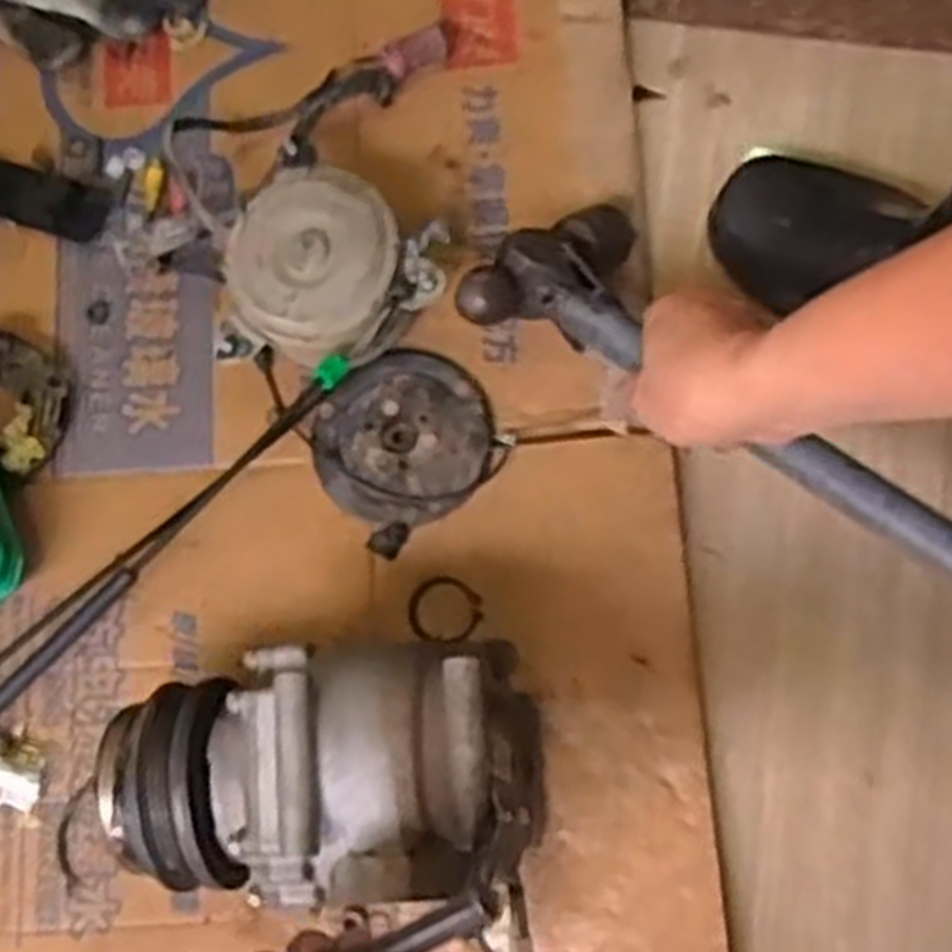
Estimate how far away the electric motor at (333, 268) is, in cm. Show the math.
Edge pixels: (219, 274), (446, 274)
Actual size ≈ 13.0 cm
Apparent size = 446 - 219 = 227 px
Focal length ≈ 1270 px
Depth = focal length · actual size / apparent size = 1270 · 13.0 / 227 = 72.7 cm
